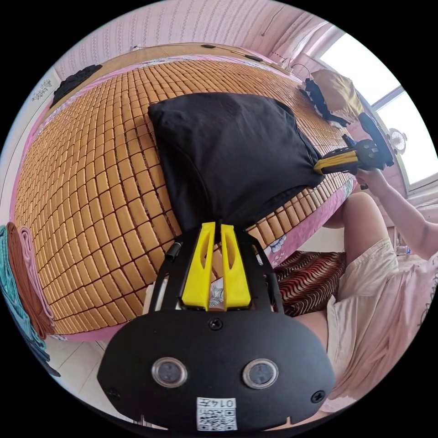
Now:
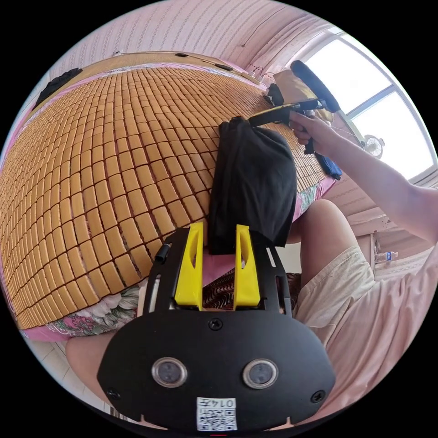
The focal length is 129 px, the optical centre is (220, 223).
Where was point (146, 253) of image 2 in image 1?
[272, 231]
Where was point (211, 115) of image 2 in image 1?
hidden
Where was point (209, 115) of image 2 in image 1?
hidden
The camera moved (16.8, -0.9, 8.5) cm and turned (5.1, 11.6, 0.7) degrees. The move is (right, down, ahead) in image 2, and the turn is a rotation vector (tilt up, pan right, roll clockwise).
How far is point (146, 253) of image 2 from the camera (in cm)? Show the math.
Match in image 1: (272, 231)
Lens distortion: too large to triangulate
Estimated depth ≈ 17.6 cm
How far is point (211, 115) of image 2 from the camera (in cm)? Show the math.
Match in image 1: hidden, so can't triangulate
Estimated depth ≈ 32.6 cm
